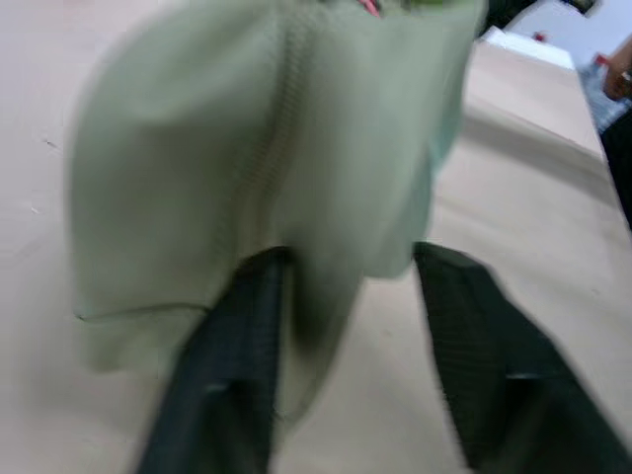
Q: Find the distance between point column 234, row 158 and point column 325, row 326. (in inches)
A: Around 1.8 in
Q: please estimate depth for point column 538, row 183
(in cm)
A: Around 35.7 cm
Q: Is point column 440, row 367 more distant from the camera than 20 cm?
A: No
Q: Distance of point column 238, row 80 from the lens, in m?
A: Around 0.080 m
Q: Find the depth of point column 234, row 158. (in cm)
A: Around 8.8 cm
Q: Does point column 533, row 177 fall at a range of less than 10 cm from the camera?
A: No
